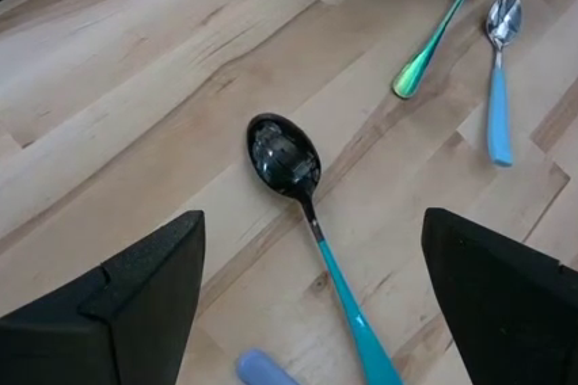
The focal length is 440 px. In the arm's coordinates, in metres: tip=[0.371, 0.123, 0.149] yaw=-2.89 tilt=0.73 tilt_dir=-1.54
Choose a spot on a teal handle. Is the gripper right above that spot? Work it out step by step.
Teal handle: pixel (352, 308)
Spot straight below the gripper: (240, 278)
Gap right in the image ≈ 0.066 m
Gap up in the image ≈ -0.016 m
Image right, in the arm's axes = (cos(yaw), sin(yaw)) = (cos(-2.89), sin(-2.89)) = (-0.969, -0.249)
Image up, in the arm's axes = (-sin(yaw), cos(yaw)) = (0.249, -0.969)
Move = gap right × image right + gap up × image up = 0.066 × (-0.969, -0.249) + (-0.016) × (0.249, -0.969) = (-0.068, -0.001) m
Target = tip + move = (0.371, 0.123) + (-0.068, -0.001) = (0.303, 0.122) m
Length of the move = √((-0.068)² + (-0.001)²) = 0.068 m
Lined up (within 0.02 m)? 0.068 ≥ 0.02, so no
